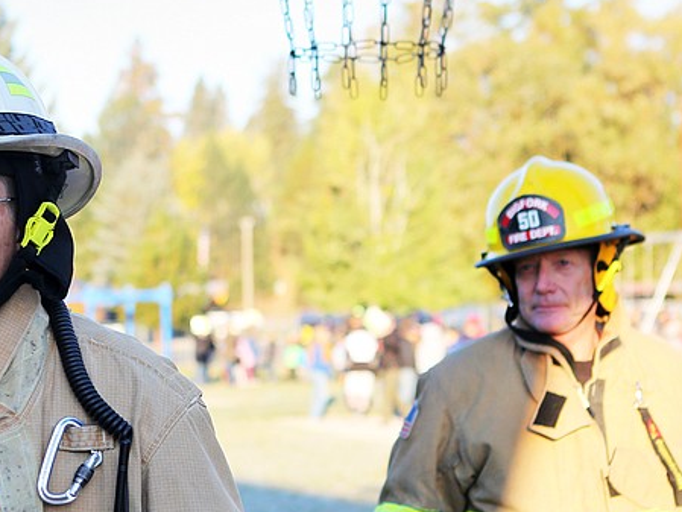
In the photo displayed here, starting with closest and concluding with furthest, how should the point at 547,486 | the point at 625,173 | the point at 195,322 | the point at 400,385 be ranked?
1. the point at 547,486
2. the point at 400,385
3. the point at 195,322
4. the point at 625,173

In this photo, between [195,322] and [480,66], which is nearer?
[195,322]

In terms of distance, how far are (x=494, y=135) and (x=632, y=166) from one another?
15.8 ft

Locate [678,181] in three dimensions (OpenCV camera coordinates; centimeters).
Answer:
(1175, -256, 5638)

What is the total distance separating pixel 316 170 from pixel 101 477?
7036cm

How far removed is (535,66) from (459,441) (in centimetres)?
5203

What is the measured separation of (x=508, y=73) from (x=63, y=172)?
53653mm

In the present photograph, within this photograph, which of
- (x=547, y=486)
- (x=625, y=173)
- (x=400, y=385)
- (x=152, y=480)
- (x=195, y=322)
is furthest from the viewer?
(x=625, y=173)

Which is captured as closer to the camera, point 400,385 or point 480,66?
point 400,385

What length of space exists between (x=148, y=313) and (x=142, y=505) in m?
62.7

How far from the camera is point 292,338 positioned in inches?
2147

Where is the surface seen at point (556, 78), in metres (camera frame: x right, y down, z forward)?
(7.32, -6.03, 54.99)

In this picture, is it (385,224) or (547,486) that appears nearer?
(547,486)

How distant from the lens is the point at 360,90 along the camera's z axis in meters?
6.71

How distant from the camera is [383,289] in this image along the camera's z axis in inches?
1905

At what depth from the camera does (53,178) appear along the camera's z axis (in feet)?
8.86

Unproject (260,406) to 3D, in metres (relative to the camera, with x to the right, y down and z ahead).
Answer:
(-1.72, 3.21, 33.58)

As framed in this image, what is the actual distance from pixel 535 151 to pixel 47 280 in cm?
5297

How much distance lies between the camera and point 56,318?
260cm

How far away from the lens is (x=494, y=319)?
38467 millimetres

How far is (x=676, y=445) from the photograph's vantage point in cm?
401

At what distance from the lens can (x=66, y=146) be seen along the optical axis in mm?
2643

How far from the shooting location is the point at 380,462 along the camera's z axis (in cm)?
2118
